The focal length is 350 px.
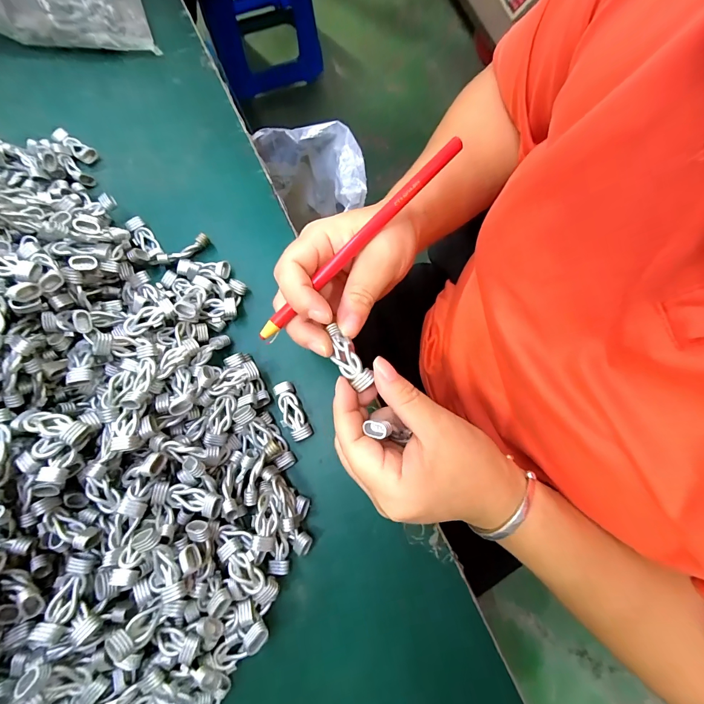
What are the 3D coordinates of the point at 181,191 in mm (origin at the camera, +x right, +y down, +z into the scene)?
(-157, -148, 318)

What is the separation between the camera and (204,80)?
0.349 m

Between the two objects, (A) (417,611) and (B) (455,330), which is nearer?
(A) (417,611)

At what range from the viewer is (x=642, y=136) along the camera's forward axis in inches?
5.75

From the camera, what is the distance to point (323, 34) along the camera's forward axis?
1.123 metres

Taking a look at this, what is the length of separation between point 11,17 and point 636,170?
1.808 ft

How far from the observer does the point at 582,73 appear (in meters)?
0.169

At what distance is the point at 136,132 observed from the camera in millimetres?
337

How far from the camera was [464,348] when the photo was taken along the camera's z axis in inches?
11.29

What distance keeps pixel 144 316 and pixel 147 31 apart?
0.323 m

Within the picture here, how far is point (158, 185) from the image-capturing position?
0.323 m

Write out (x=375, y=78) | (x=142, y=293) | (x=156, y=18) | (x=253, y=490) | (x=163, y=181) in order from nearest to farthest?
(x=253, y=490) → (x=142, y=293) → (x=163, y=181) → (x=156, y=18) → (x=375, y=78)

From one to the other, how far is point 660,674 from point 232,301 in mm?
354

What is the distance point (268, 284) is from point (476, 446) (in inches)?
8.29

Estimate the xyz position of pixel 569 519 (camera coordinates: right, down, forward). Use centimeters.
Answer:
(12.7, 9.8, 20.2)

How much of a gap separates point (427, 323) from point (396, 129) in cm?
106.8

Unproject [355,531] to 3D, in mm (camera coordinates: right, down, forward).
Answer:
(3, 133, 255)

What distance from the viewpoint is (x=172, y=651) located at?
0.212 metres

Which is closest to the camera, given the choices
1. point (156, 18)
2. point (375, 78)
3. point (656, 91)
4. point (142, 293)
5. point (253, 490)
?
point (656, 91)

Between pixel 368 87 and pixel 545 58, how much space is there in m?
1.214

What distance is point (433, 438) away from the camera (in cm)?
19.0

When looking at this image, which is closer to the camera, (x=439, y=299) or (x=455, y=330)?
(x=455, y=330)

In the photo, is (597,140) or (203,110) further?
(203,110)
